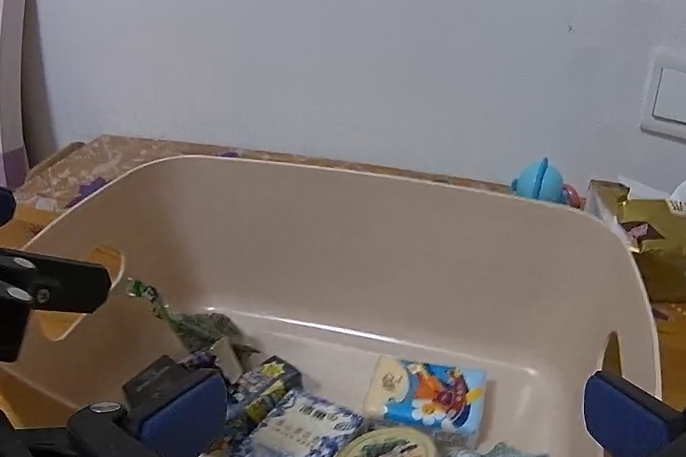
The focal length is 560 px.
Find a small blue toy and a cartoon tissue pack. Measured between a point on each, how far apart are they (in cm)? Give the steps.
Small blue toy: pixel (537, 175), depth ≈ 48.4 cm
Cartoon tissue pack: pixel (430, 389), depth ≈ 31.0 cm
Difference across the image ≈ 17.4 cm
Depth difference = 48.4 − 31.0 = 17.4 cm
Straight-line distance = √(difference across the image² + depth difference²) = √(17.4² + 17.4²) = 24.6 cm
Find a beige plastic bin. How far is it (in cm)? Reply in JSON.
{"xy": [342, 206], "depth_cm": 33.8}
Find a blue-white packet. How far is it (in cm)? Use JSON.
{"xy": [297, 428], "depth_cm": 28.0}
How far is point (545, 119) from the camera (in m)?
0.561
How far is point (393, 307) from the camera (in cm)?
36.2
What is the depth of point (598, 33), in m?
0.503
